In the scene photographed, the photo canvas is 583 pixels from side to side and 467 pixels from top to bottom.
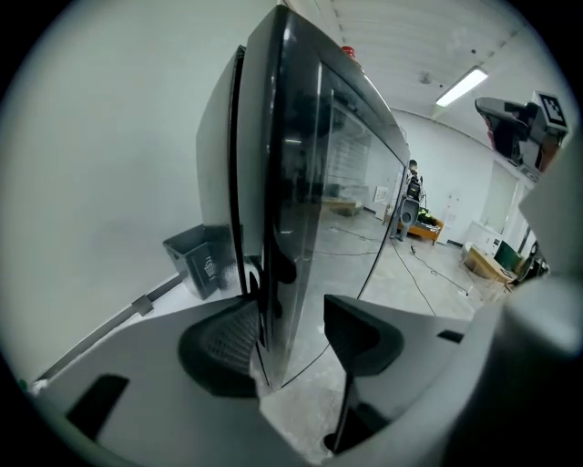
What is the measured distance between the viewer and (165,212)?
432 millimetres

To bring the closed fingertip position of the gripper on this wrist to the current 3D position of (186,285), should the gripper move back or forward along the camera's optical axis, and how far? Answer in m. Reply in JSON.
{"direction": "forward", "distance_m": 0.449}

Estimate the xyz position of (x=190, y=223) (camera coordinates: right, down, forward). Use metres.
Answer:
(-0.476, -0.033, 0.565)

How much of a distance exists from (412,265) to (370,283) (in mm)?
979

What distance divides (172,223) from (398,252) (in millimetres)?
2640

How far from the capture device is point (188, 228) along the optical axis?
55.8 cm

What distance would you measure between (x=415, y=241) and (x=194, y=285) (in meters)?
3.597

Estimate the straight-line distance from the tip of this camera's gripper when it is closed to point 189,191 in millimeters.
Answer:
647

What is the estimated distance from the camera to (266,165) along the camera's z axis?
6.0 cm

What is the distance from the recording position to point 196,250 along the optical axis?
1.468 ft

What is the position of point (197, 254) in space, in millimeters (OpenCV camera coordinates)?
(-355, 87, 455)

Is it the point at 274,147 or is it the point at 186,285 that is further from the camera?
the point at 186,285

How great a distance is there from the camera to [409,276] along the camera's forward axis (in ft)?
4.416

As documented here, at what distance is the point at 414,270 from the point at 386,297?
885mm

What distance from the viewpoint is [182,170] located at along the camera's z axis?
444mm

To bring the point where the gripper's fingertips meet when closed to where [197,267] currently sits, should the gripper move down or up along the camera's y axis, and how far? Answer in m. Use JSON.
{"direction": "down", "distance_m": 0.092}

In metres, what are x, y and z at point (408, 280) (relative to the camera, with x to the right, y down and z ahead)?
(1.392, 0.590, 1.282)

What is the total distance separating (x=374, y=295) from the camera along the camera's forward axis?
108.8 cm

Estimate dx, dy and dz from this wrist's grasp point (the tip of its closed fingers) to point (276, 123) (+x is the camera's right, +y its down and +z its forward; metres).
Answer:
(-0.015, -0.102, -0.057)

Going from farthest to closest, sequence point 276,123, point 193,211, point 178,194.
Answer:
1. point 193,211
2. point 178,194
3. point 276,123

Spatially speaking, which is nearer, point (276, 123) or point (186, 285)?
point (276, 123)

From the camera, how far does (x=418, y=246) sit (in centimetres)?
213.4

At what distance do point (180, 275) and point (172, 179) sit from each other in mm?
421

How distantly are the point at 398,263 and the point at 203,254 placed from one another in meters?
2.161

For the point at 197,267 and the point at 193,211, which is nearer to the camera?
the point at 197,267

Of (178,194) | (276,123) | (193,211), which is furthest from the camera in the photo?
(193,211)

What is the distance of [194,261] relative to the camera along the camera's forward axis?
44.9 cm
